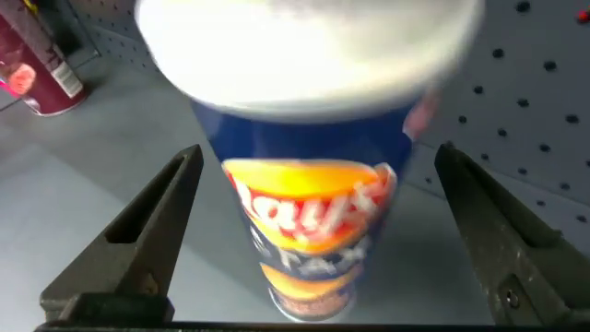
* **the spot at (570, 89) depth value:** 7 in
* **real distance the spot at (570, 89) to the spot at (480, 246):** 6 in
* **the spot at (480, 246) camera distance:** 4 in
